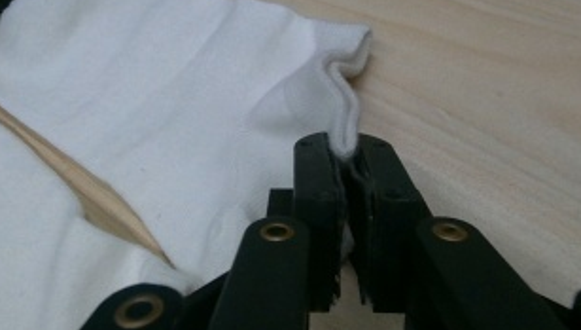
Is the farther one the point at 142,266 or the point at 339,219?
the point at 142,266

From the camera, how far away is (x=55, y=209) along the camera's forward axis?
12.8cm

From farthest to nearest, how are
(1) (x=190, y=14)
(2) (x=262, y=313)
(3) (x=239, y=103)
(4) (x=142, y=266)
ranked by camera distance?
(1) (x=190, y=14) → (3) (x=239, y=103) → (4) (x=142, y=266) → (2) (x=262, y=313)

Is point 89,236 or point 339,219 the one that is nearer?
point 339,219

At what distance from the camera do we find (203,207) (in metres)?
0.10

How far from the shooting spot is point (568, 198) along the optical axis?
4.09 inches

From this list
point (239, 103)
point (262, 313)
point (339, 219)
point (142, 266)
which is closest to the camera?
point (262, 313)

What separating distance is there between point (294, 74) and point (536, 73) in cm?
7.3

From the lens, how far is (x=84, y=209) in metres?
0.12

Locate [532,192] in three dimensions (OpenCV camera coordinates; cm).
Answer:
(6.4, 0.7, 10.6)

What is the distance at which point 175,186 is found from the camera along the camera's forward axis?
10.8cm

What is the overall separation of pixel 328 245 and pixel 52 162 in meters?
0.10

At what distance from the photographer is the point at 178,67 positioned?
137 millimetres

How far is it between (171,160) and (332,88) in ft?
0.16

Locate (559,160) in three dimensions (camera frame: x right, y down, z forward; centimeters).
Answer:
(7.3, -0.1, 10.8)

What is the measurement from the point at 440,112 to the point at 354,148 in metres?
0.04

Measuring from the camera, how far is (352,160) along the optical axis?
9.2 cm

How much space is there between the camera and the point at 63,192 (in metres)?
0.13

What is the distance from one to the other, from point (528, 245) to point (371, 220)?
0.178ft

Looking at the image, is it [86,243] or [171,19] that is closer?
[86,243]

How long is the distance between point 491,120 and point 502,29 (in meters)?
0.04

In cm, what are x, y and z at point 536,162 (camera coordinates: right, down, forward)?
(6.7, -0.1, 10.9)

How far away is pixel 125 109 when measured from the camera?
0.13m
